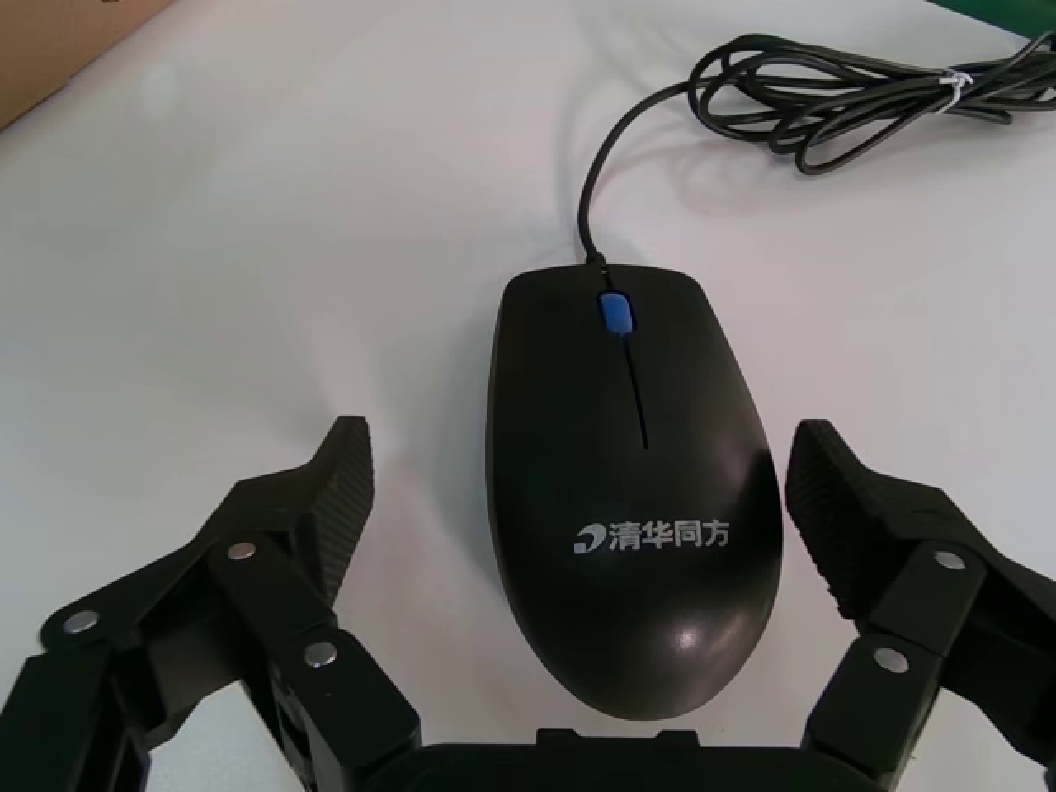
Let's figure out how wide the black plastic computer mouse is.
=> Close to 6.0 centimetres.
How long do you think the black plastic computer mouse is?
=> It's about 10.4 centimetres long.
